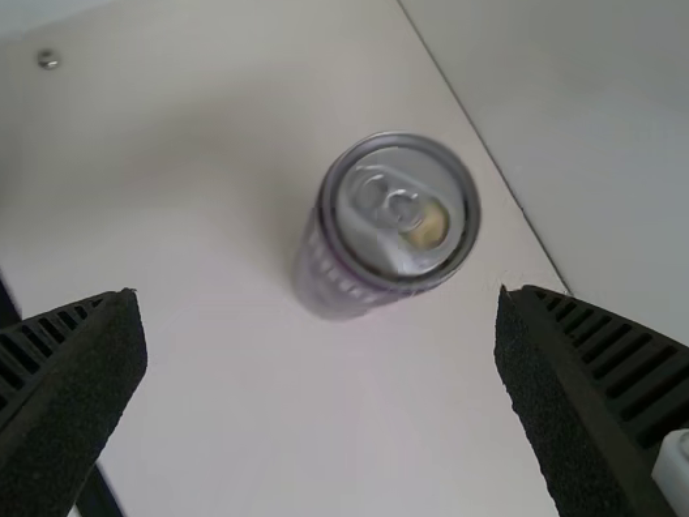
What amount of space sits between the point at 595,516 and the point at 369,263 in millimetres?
114

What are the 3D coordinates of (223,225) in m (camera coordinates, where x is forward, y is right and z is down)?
(0.308, -0.072, -0.020)

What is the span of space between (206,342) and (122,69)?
0.17 m

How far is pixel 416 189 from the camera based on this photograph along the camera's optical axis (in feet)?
0.57

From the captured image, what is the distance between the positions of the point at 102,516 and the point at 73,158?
200mm

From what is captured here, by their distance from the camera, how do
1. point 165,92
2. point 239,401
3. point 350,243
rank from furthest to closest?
point 165,92, point 239,401, point 350,243

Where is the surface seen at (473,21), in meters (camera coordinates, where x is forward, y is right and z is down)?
(0.304, 0.077, -0.141)

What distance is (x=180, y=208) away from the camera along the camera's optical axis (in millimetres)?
306

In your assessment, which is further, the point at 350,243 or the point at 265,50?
the point at 265,50

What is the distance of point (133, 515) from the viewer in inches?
10.71

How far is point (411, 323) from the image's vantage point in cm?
31.5

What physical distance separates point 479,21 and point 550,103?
2.60 inches

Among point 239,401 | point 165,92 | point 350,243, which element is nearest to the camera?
point 350,243

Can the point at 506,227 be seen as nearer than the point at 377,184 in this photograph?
No

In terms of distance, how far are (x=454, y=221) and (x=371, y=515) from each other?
0.652ft

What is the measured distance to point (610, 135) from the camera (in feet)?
0.84

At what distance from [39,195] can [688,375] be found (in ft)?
1.05

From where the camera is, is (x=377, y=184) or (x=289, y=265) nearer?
(x=377, y=184)

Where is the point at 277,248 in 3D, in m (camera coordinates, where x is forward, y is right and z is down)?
(0.311, -0.040, -0.006)

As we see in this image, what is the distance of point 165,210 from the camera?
0.30 metres

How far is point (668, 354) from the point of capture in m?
0.08

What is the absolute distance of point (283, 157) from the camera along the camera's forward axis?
322mm

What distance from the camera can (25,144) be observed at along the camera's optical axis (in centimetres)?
29.9
